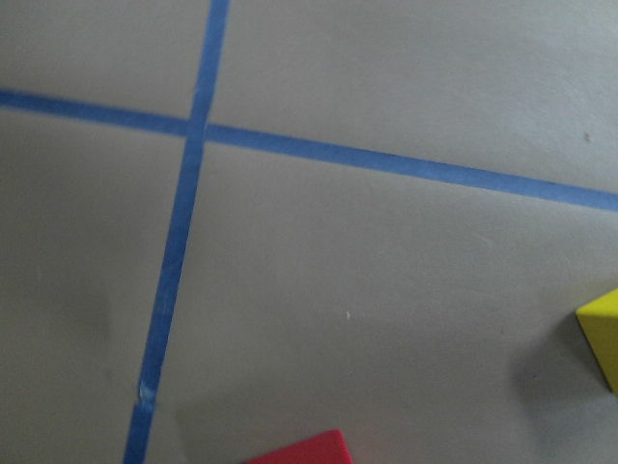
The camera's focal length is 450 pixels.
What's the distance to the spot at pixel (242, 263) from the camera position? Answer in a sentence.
The spot at pixel (242, 263) is at a depth of 0.222 metres.
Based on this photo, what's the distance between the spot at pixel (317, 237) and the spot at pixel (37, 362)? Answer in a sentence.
A straight line from the spot at pixel (317, 237) to the spot at pixel (37, 362) would be 0.145 metres long.
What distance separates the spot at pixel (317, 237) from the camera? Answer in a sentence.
The spot at pixel (317, 237) has a depth from the camera of 0.225 metres.
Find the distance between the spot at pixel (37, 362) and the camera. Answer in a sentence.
Looking through the camera, the spot at pixel (37, 362) is about 0.210 metres away.
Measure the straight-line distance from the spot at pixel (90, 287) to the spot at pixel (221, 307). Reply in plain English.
Straight-line distance, the spot at pixel (90, 287) to the spot at pixel (221, 307): 0.063 metres.
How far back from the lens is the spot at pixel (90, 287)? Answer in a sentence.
The z-distance from the camera to the spot at pixel (90, 287) is 0.215 metres.
